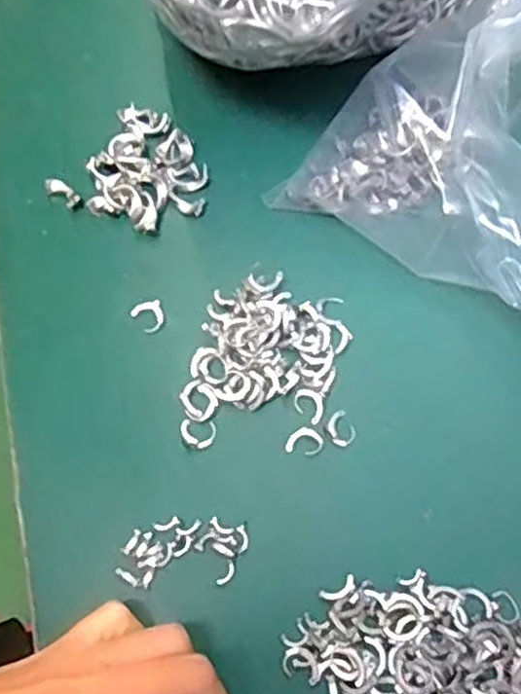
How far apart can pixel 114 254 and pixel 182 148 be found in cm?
5.8

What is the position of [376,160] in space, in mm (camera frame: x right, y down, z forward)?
(49, -79, 321)

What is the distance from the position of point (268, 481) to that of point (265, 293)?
7.9 cm

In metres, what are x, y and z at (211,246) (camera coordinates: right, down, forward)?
(-0.021, -0.044, 0.336)

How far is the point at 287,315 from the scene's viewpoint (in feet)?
1.03

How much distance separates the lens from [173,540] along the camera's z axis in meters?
0.29

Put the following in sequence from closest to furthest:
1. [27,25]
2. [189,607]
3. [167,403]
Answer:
[189,607], [167,403], [27,25]

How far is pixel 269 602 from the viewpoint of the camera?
27.8 cm

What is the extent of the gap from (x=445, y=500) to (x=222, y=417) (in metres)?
0.10

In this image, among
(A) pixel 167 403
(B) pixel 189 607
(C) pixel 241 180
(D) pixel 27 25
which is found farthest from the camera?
(D) pixel 27 25

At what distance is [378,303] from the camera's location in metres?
0.32

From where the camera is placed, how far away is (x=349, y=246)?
0.33 m

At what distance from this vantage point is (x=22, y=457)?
312 mm

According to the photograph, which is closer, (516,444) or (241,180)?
(516,444)

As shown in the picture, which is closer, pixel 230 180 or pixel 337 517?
pixel 337 517

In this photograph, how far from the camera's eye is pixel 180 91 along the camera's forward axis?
0.36 meters

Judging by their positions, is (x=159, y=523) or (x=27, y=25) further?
(x=27, y=25)

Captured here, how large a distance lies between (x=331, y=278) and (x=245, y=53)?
95mm

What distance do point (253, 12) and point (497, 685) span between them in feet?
0.83

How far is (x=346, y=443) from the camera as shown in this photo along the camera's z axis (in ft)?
0.98

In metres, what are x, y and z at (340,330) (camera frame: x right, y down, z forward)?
(0.034, -0.007, 0.315)

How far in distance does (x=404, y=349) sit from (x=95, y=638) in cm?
16.2

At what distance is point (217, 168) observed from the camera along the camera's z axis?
34.8 cm
